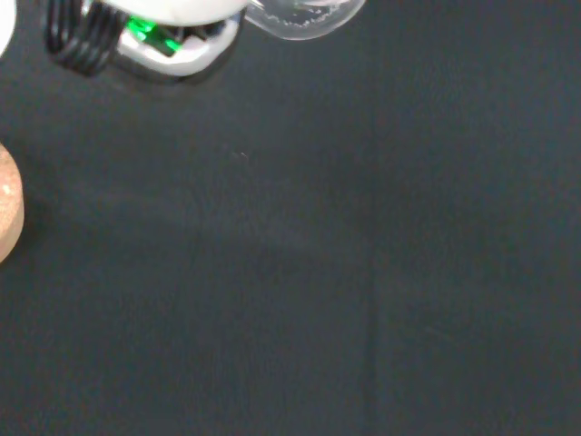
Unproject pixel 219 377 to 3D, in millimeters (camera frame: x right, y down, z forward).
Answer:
(-40, 87, 304)

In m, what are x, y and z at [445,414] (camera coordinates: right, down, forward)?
(0.094, 0.121, 0.346)

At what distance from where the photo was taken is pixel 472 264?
1.312 feet

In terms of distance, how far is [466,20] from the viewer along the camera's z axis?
1.655 ft

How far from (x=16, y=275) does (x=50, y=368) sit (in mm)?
51

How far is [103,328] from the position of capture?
293 millimetres

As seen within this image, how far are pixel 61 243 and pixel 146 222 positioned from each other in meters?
0.047

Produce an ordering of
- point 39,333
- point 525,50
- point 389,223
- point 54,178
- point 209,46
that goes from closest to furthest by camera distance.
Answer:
point 39,333 → point 54,178 → point 209,46 → point 389,223 → point 525,50

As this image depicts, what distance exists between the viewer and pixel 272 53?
0.406 metres

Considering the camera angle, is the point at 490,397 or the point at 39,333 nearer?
the point at 39,333

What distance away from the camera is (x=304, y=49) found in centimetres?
41.9

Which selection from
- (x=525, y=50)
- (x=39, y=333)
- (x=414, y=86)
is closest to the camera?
(x=39, y=333)

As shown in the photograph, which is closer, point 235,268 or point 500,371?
point 235,268

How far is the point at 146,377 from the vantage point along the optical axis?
0.955 feet

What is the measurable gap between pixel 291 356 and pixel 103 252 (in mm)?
122

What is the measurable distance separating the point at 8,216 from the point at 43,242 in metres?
0.044

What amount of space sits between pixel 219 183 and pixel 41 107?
11.1 centimetres

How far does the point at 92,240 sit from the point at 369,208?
0.601ft

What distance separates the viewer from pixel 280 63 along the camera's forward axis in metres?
0.405

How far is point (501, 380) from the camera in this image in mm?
371

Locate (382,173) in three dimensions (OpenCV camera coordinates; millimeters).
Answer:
(65, -33, 402)

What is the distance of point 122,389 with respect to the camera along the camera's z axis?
285mm
